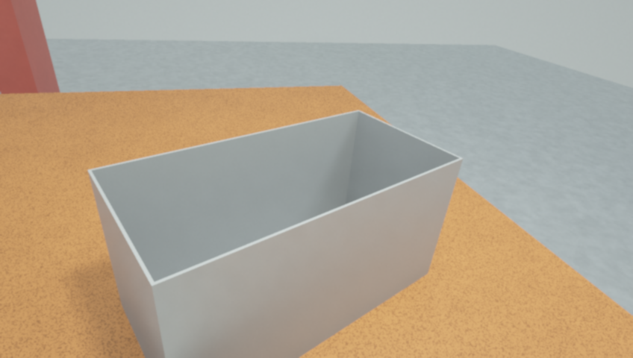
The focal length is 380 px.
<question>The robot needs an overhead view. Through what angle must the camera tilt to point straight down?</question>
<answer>Roughly 60 degrees</answer>
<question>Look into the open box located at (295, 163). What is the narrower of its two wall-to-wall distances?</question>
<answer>Roughly 4 inches</answer>
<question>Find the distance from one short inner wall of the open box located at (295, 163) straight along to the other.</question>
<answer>Roughly 9 inches</answer>
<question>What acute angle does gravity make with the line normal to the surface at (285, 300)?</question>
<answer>Roughly 90 degrees</answer>
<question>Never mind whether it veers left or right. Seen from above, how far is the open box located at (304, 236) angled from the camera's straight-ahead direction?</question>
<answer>Roughly 49 degrees</answer>
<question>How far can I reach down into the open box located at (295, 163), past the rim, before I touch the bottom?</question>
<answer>Roughly 5 inches</answer>
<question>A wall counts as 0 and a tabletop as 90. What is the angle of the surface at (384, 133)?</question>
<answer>Roughly 0 degrees</answer>
